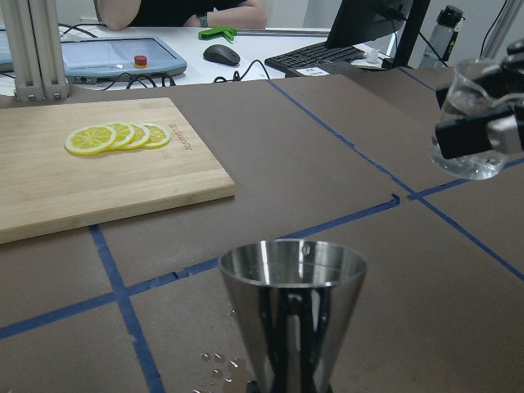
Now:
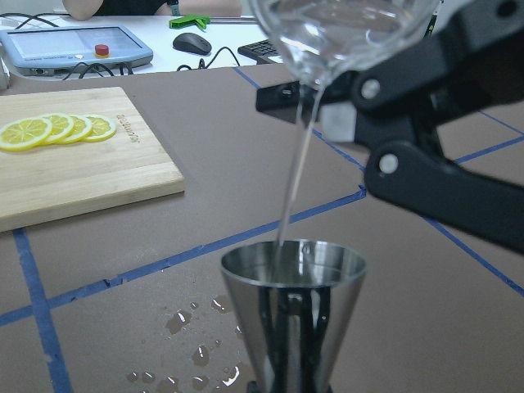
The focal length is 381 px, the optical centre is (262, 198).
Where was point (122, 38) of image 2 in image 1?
[157, 48]
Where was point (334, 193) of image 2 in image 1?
[370, 201]
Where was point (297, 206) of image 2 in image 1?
[337, 212]
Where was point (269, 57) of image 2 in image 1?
[297, 70]
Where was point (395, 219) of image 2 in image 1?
[428, 226]
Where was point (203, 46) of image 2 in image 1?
[232, 57]
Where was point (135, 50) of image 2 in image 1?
[170, 61]
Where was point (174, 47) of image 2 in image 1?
[205, 58]
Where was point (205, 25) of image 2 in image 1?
[233, 37]
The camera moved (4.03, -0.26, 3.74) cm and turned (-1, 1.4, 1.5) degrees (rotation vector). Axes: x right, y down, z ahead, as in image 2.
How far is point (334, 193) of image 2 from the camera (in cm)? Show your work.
In image 1: (370, 201)
Lens distortion: small
Corrected for the turn = (370, 201) rotated by (1, -1.4, -1.5) degrees = (360, 192)
Shift in x = 360 - 334 = 26 px
Pixels from centre = 360 - 262 = 98 px
Depth = (focal length * move right - pixels from centre * move ahead) / shift = (381 * 4.03 - 98 * 3.74) / 26 = (1535.43 - 366.52) / 26 = 1168.91 / 26 = 45.0 cm
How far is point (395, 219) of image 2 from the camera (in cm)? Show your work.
In image 1: (428, 226)
Lens distortion: small
Corrected for the turn = (428, 226) rotated by (1, -1.4, -1.5) degrees = (417, 215)
Shift in x = 417 - 395 = 22 px
Pixels from centre = 417 - 262 = 155 px
Depth = (focal length * move right - pixels from centre * move ahead) / shift = (381 * 4.03 - 155 * 3.74) / 22 = (1535.43 - 579.7) / 22 = 955.73 / 22 = 43.4 cm
